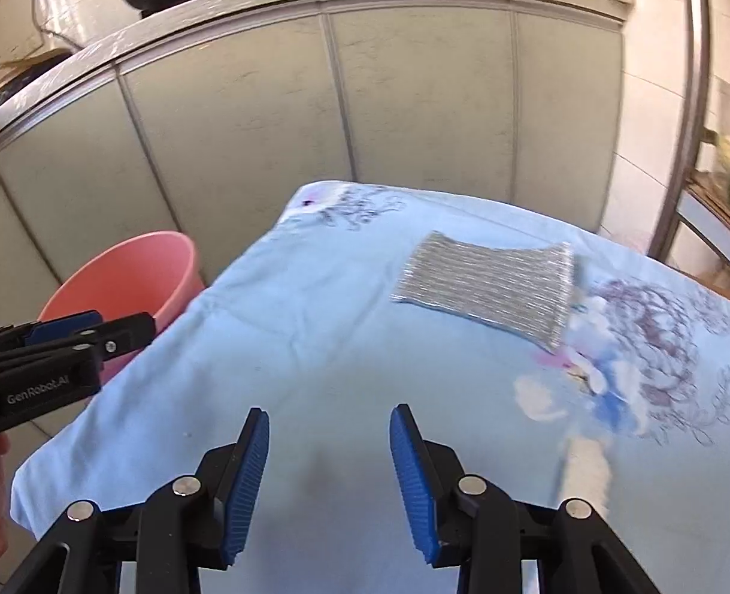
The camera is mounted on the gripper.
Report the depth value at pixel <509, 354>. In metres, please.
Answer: 0.231 metres.
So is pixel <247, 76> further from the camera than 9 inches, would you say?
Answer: Yes.
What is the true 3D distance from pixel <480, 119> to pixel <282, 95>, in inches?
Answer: 16.7 inches.
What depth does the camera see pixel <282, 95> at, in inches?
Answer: 24.1 inches.
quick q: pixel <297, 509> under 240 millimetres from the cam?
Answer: Yes.
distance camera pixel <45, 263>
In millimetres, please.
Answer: 652 millimetres.
